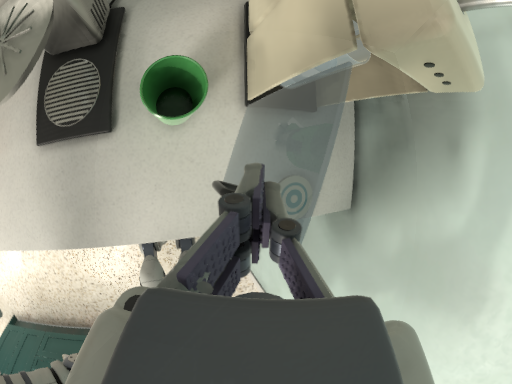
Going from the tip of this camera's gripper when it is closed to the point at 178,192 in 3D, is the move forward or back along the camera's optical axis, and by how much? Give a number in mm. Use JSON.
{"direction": "forward", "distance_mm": 197}

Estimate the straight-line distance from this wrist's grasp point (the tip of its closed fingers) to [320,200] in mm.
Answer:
346

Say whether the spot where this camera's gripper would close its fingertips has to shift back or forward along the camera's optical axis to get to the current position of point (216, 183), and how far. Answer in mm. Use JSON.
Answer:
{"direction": "forward", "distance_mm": 83}

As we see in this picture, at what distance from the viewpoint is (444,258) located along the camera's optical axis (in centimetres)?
25.9

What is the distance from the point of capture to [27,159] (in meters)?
0.200

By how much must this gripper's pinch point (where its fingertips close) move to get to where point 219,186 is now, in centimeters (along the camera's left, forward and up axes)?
(4.0, 6.8, 1.3)

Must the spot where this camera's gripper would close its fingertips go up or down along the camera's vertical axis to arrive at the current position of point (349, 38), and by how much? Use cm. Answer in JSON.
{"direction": "up", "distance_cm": 12.3}

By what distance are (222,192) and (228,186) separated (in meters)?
0.055

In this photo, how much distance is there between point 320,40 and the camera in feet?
0.464

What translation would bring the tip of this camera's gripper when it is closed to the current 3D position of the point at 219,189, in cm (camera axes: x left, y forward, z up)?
(3.9, 6.2, 1.0)

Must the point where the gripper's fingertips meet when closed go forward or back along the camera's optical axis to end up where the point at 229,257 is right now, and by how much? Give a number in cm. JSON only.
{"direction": "back", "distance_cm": 5.2}

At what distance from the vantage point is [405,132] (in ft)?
1.080

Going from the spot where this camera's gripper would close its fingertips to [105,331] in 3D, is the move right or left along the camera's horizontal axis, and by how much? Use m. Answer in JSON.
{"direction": "left", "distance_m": 0.037}

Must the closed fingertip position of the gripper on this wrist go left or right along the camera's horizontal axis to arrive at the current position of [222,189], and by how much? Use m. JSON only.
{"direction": "left", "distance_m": 0.035}

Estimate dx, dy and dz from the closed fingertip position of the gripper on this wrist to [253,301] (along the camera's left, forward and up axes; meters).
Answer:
(0.004, -0.111, -0.005)

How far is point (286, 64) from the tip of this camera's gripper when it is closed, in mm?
167

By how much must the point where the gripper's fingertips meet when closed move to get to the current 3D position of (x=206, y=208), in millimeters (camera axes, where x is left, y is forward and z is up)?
(91, 222, -21)

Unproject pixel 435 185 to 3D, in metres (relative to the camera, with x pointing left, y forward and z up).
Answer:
(-0.335, 0.281, 0.012)

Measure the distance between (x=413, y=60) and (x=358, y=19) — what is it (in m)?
0.051

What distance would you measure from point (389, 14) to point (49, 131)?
0.444 meters
